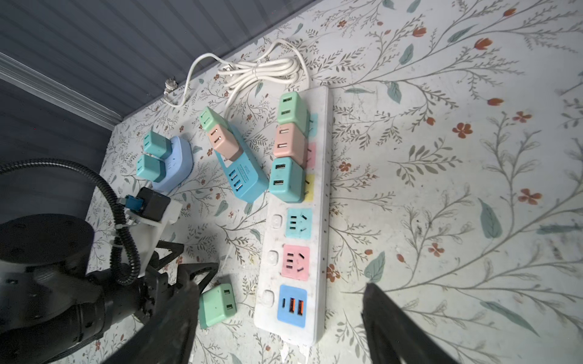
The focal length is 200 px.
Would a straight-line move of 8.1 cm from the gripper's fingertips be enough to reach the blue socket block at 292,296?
no
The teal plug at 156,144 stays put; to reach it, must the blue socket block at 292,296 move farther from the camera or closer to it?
farther
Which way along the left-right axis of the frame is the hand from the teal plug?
right
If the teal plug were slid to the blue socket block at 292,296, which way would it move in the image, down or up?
down
